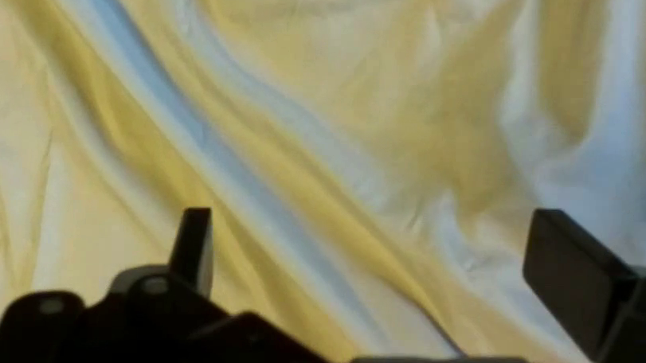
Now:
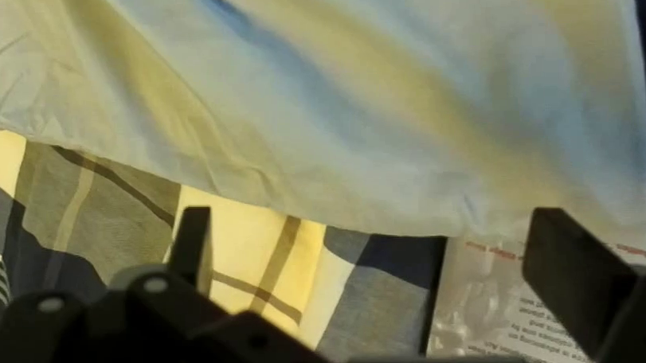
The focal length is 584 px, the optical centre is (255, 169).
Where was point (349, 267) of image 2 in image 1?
out of view
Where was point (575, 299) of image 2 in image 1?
on the gripper
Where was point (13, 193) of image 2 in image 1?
out of view
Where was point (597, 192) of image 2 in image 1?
out of view
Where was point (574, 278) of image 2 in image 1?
on the gripper
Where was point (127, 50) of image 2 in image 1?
out of view
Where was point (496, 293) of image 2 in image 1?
out of view
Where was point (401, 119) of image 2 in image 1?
out of view
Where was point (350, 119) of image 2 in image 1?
out of view
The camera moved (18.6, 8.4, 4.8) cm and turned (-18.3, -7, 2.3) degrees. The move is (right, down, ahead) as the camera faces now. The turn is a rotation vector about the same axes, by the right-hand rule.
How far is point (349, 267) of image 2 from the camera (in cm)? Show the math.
In image 1: out of view, so can't triangulate
Depth by eye ≈ 29.9 cm
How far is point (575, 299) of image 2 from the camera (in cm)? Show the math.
In image 1: it moves with the camera, so can't triangulate
Depth by eye ≈ 13.5 cm
